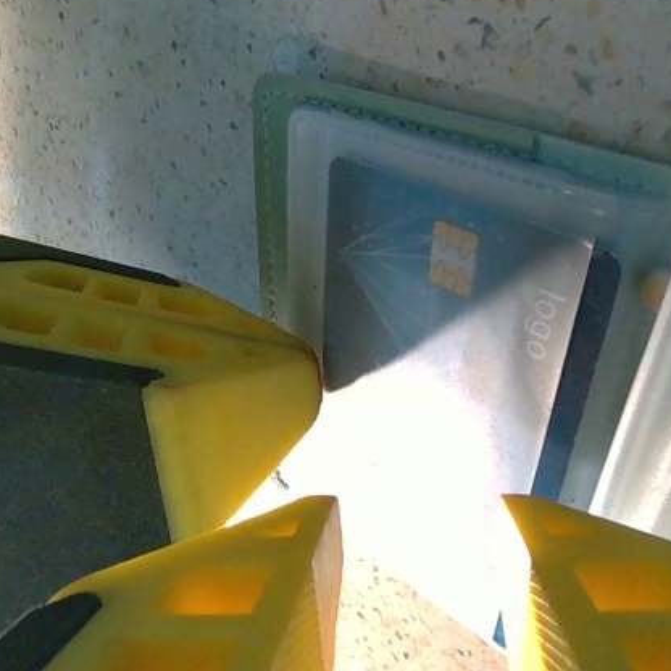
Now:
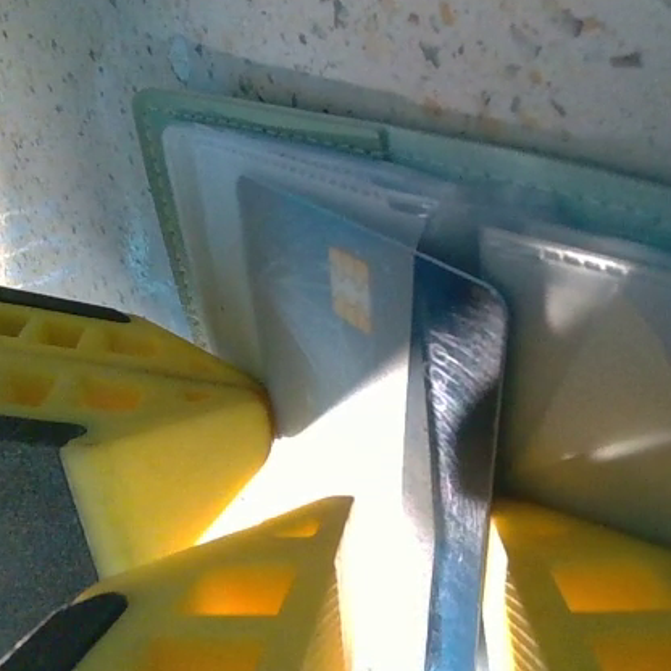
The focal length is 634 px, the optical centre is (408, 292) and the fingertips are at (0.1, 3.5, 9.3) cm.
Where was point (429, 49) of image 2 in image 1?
[584, 78]
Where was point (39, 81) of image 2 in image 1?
[97, 65]
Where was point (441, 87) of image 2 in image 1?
[590, 113]
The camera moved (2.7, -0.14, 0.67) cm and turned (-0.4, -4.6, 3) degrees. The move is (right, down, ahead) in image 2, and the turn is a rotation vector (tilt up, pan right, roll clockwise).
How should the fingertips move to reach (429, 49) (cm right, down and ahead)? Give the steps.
Match in image 1: (584, 78)
Lens distortion: small
With the camera's turn undone = (584, 78) rotated by (0.4, 4.6, -3) degrees = (629, 57)
Disparity in x = 629 - 429 = 200 px
Pixels from centre = 629 - 408 = 221 px
Depth = (focal length × move right - pixels from centre × move ahead) / disparity = (634 × 2.7 - 221 × 0.67) / 200 = (1711.8 - 148.07) / 200 = 1563.73 / 200 = 7.8 cm
Right of the camera = (x - centre x) × depth / focal length = (429 - 408) × 7.8 / 634 = 0.3 cm
Down from the camera = (y - centre y) × depth / focal length = (49 - 292) × 7.8 / 634 = -3.0 cm
From the fingertips = (right, down, depth) - fingertips = (0.3, -3.0, 7.8) - (0.1, 3.5, 9.3) = (0.2, -6.5, -1.5) cm
Is that point where the fingertips would close? no
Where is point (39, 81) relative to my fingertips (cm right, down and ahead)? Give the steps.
Match in image 1: (97, 65)
Lens distortion: small
With the camera's turn undone = (97, 65) rotated by (0.4, 4.6, -3) degrees = (146, 83)
Disparity in x = 146 - 39 = 107 px
Pixels from centre = 146 - 408 = -262 px
Depth = (focal length × move right - pixels from centre × move ahead) / disparity = (634 × 2.7 - (-262) × 0.67) / 107 = (1711.8 - (-175.54)) / 107 = 1887.34 / 107 = 17.6 cm
Right of the camera ≈ -10.4 cm
Down from the camera ≈ -6.0 cm
From the fingertips = (right, down, depth) - fingertips = (-10.4, -6.0, 17.6) - (0.1, 3.5, 9.3) = (-10.5, -9.5, 8.3) cm
Is that point where the fingertips would close? no
